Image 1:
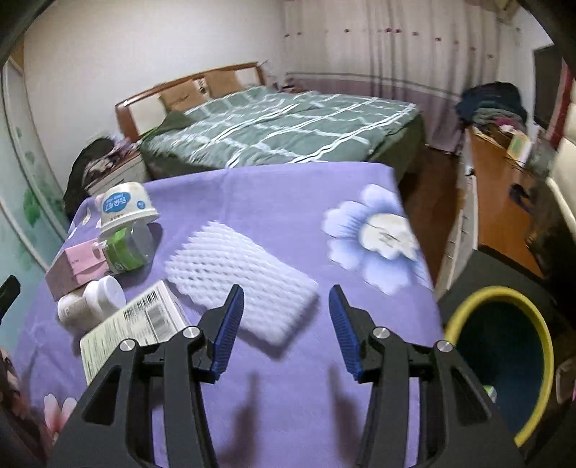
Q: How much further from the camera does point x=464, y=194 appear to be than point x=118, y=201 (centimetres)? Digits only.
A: 65.9
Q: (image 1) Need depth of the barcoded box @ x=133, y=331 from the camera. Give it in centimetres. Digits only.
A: 13.1
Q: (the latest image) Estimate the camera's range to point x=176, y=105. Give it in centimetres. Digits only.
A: 171.0
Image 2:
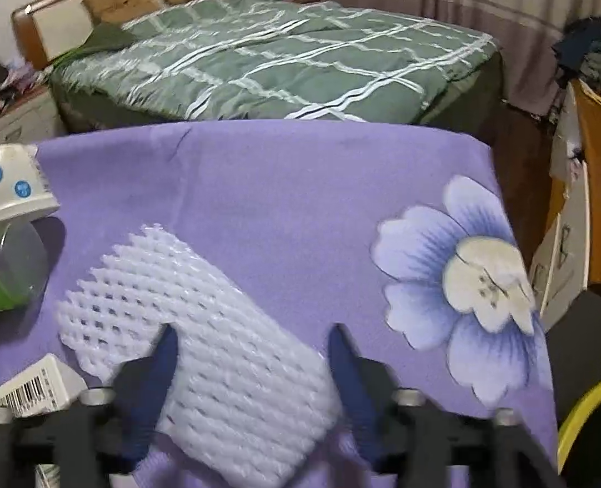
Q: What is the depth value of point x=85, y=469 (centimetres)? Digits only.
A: 4.5
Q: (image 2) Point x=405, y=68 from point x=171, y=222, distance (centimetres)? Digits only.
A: 91.1
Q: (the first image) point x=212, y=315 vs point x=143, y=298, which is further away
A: point x=143, y=298
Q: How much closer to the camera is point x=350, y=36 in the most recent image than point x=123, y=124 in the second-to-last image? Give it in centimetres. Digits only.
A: 33.0
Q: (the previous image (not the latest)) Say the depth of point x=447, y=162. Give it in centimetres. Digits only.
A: 191.7
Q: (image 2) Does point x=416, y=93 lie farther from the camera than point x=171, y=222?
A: yes
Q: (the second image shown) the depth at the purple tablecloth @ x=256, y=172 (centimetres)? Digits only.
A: 22.2
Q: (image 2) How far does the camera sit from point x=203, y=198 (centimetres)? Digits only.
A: 21.3
